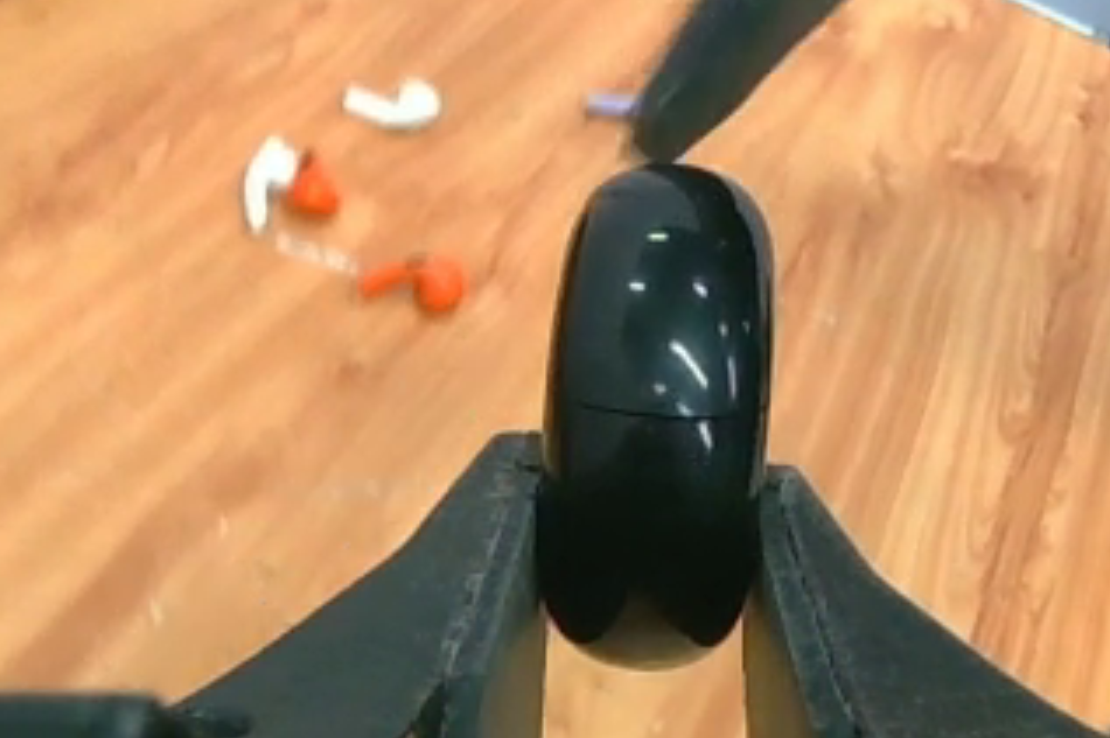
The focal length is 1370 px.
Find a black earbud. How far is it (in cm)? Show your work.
Location: (656, 386)
Endpoints: (637, 666), (676, 164)
Size in the image = √((676 - 637)² + (666 - 164)²) = 504 px
Real size ≈ 4.6 cm
Depth = focal length · real size / size in the image = 1370 · 4.6 / 504 = 12.5 cm
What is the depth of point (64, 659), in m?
0.31
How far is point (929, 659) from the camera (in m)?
0.09
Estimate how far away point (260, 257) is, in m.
0.41
